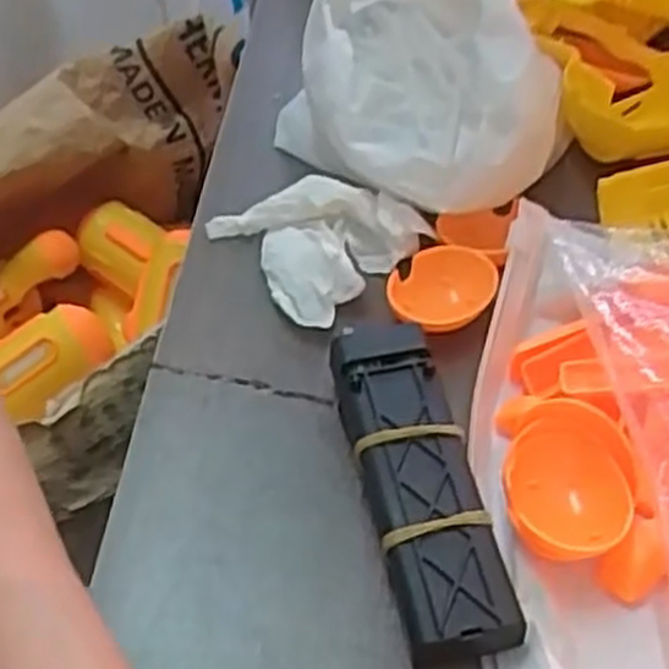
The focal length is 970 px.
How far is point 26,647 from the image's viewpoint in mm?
195

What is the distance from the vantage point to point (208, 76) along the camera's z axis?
2.433 feet

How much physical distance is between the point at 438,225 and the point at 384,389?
97 mm

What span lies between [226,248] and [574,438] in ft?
0.533

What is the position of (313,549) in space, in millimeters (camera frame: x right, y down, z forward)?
(-6, 67, 298)

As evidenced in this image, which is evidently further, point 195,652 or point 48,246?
point 48,246

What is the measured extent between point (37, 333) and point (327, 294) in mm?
329

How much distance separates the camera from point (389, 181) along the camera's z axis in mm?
380

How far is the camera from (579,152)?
43.8 cm

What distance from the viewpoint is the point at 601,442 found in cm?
29.2

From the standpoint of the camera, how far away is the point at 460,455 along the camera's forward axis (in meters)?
0.299

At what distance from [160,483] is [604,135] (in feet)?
0.795

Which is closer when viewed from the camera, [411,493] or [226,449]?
[411,493]

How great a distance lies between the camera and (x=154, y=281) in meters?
0.713

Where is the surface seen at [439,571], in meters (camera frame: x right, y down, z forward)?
(0.030, 0.067, 0.272)

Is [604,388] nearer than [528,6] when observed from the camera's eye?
Yes

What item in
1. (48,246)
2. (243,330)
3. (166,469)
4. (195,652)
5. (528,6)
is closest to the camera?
(195,652)

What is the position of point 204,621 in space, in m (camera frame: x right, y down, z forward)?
(-0.038, 0.083, 0.277)

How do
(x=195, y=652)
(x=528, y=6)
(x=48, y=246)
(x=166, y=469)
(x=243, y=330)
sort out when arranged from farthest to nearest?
(x=48, y=246), (x=528, y=6), (x=243, y=330), (x=166, y=469), (x=195, y=652)

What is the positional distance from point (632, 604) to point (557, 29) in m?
0.299

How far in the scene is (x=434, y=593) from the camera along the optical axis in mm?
268

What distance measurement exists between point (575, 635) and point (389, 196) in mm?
179

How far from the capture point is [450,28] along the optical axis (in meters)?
0.421
